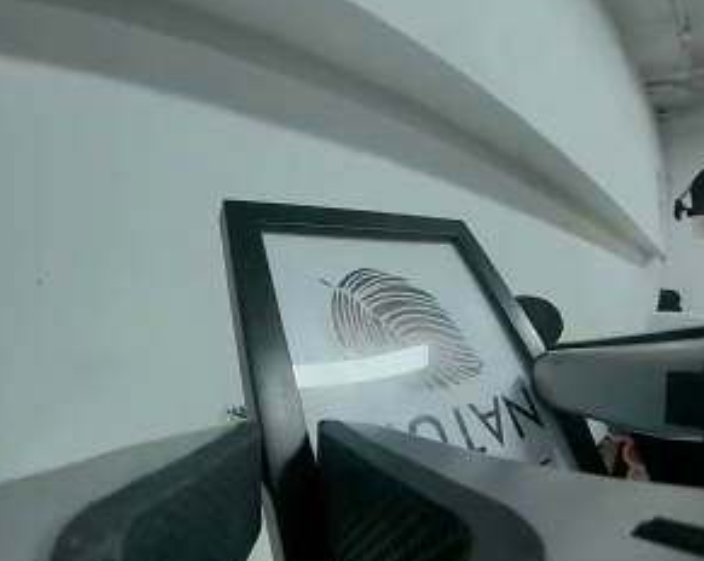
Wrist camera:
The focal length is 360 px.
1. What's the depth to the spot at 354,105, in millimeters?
684 millimeters
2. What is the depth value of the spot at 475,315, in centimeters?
17.8 centimeters
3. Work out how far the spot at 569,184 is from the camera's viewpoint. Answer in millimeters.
1337 millimeters
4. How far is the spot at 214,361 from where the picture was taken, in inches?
20.7 inches
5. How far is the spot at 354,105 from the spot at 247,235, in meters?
0.635 meters
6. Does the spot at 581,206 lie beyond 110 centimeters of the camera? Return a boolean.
True
